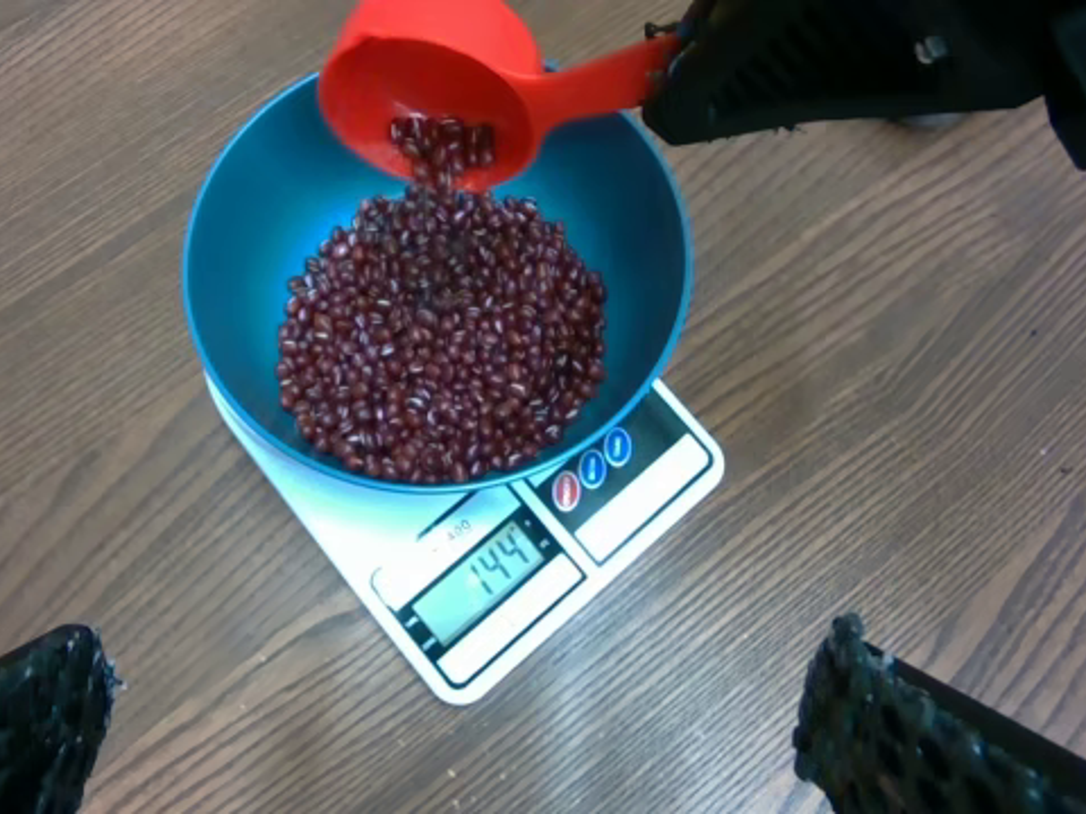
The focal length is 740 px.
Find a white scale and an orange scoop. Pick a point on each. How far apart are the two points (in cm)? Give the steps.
White scale: at (471, 568), depth ≈ 29.2 cm
Orange scoop: at (435, 57), depth ≈ 18.7 cm
Gap across the image ≈ 15.4 cm
Depth gap = 29.2 - 18.7 = 10.5 cm
Total distance = √(gap across the image² + depth gap²) = √(15.4² + 10.5²) = 18.6 cm
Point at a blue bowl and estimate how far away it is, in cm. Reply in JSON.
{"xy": [286, 188], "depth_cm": 29.1}
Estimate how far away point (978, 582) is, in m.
0.301
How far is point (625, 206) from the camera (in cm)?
27.4
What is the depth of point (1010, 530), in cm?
30.8
